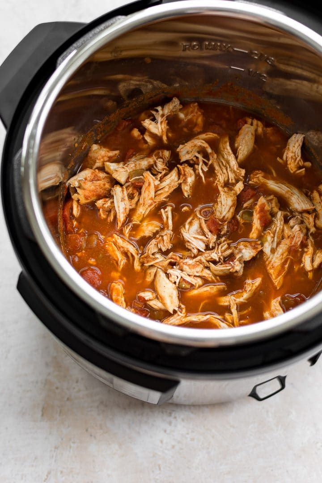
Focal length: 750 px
What's the range from the camera to the piece of shredded chicken near (283, 192)? Give it in cm.
Answer: 59.4
What's the distance from my viewpoint to the pot handle near (93, 358)? Give it in cm.
Answer: 48.4
Estimate depth: the shredded chicken near (281, 248). Give it in cm.
Answer: 57.7
